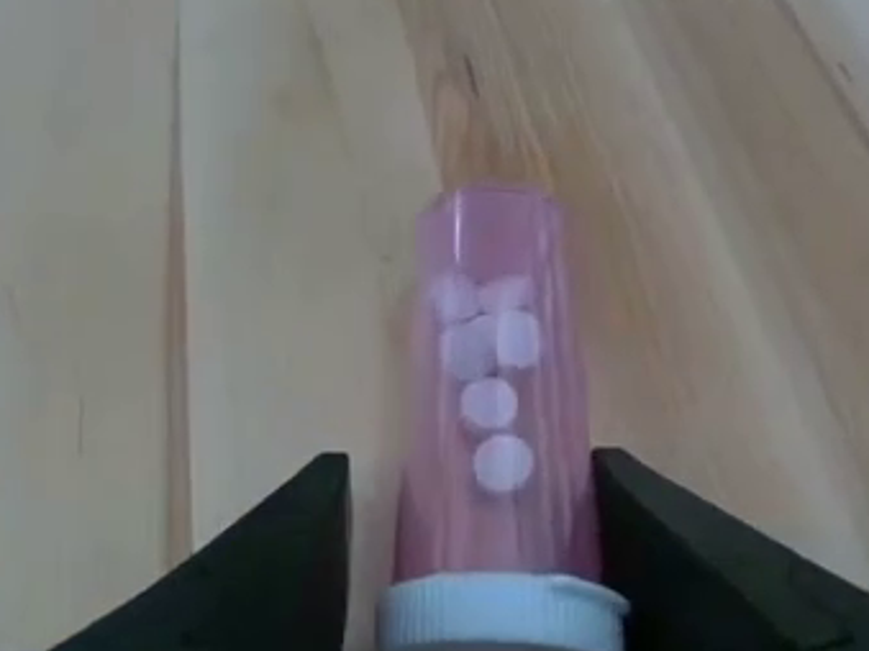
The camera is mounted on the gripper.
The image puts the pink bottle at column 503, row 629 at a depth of 9cm.
